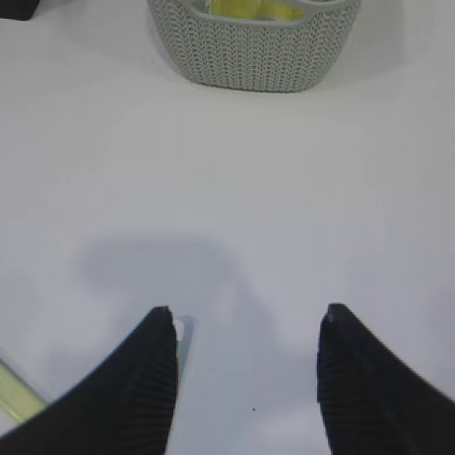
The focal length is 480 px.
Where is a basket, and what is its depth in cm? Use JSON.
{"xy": [221, 51], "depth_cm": 33.6}
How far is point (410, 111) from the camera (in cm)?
37.2
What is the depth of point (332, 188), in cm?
33.8
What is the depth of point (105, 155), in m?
0.347
